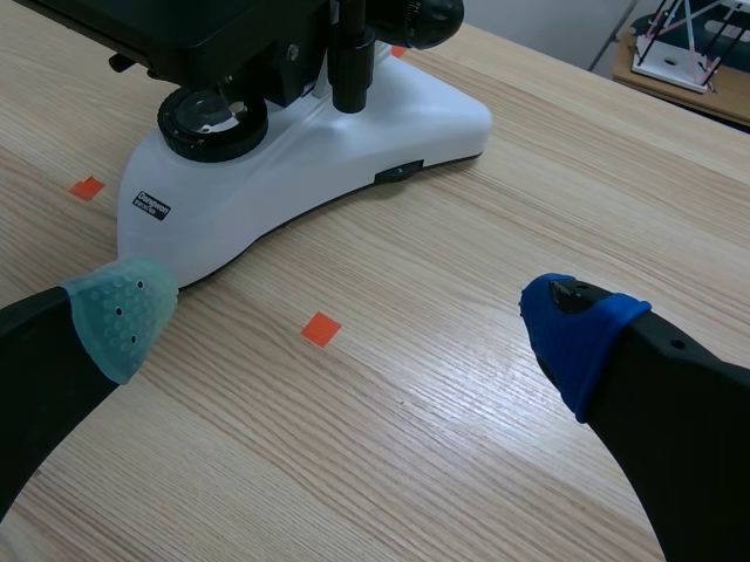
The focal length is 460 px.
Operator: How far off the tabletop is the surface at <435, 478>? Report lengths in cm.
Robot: ~0 cm
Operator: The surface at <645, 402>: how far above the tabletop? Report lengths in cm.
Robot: ~21 cm
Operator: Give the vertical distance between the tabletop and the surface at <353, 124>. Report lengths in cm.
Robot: ~6 cm
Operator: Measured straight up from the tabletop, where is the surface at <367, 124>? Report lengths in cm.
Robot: ~6 cm
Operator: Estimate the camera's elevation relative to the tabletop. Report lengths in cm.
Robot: ~28 cm
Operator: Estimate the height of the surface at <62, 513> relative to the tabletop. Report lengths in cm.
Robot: ~0 cm
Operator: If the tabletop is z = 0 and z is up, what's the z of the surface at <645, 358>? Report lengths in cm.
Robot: ~21 cm
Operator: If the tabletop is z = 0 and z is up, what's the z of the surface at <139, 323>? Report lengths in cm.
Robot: ~18 cm
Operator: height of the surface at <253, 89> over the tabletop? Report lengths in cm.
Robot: ~9 cm
